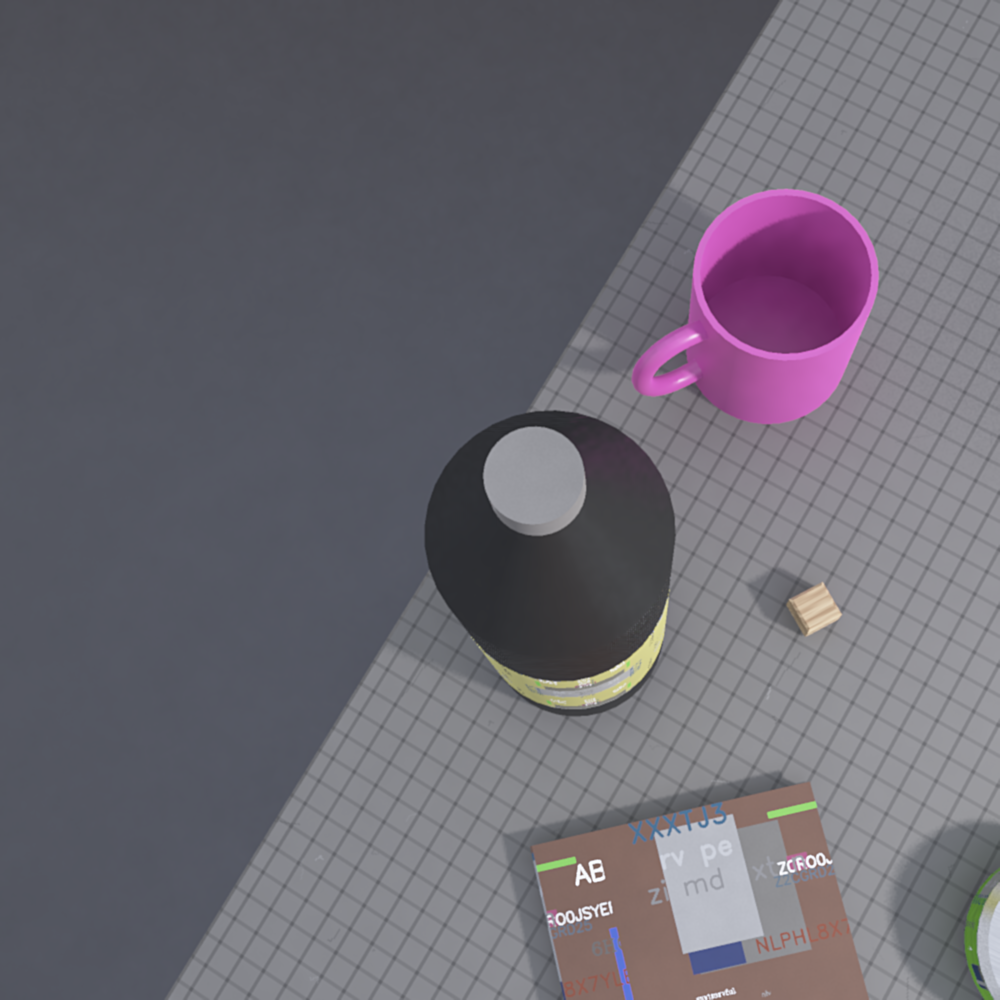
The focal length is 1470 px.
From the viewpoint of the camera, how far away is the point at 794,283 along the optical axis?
76.5cm

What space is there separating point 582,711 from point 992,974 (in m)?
0.216

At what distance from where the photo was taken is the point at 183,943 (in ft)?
5.087

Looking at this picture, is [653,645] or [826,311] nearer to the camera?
[653,645]

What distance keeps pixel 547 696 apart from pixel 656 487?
167 millimetres

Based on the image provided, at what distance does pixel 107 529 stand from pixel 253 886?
1009 mm

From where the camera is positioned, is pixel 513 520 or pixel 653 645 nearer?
pixel 513 520

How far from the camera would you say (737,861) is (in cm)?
69.3

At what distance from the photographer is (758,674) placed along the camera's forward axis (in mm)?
724

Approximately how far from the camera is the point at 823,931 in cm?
68.2

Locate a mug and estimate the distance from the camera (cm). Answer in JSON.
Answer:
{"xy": [771, 302], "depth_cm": 76.4}

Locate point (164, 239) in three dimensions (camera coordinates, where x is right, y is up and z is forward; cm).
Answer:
(-39.8, 30.9, 174.2)

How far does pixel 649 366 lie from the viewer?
685 millimetres

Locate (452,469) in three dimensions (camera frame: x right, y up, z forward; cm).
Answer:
(-1.7, 1.1, 51.0)

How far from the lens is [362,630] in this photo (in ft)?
5.286

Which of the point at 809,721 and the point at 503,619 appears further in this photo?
the point at 809,721

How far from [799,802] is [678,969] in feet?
0.317

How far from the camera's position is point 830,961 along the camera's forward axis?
26.73 inches
